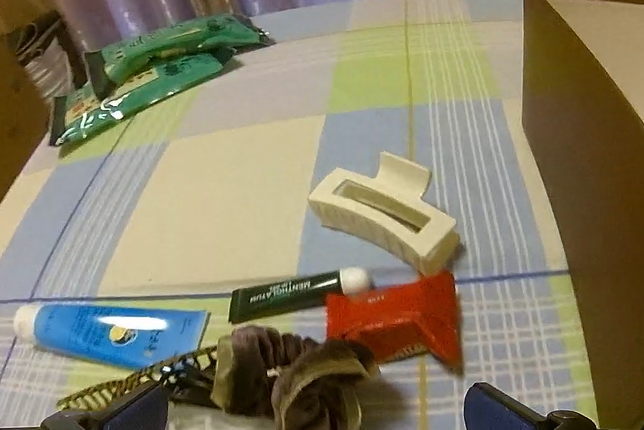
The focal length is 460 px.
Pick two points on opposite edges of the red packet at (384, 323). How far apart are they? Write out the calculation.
True span ≈ 6.6 cm
Endpoints: (327, 327), (459, 319)
Span in pixels = √((459 − 327)² + (327 − 319)²) = 132 px
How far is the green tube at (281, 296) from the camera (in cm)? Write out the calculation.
True span ≈ 8.2 cm
Endpoints: (229, 308), (369, 278)
Span in pixels = √((369 − 229)² + (308 − 278)²) = 143 px
Depth = focal length × true span ÷ span in pixels = 460 × 8.2 ÷ 143 = 26.4 cm
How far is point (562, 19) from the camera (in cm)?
17.7
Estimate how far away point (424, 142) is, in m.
0.32
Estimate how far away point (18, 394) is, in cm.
26.2
